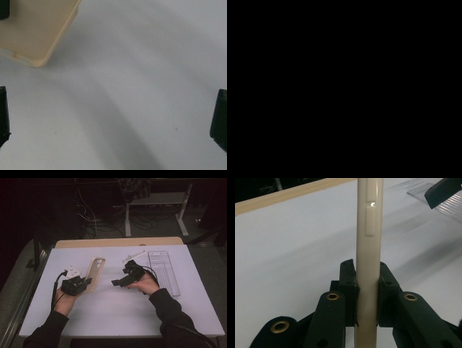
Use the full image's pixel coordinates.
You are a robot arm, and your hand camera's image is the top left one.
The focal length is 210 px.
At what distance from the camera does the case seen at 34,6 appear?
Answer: I'd say 15.2 cm.
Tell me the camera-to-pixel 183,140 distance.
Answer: Depth: 16.9 cm.
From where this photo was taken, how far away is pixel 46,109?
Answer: I'd estimate 20.3 cm.
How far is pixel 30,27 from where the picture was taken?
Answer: Depth: 16.9 cm.
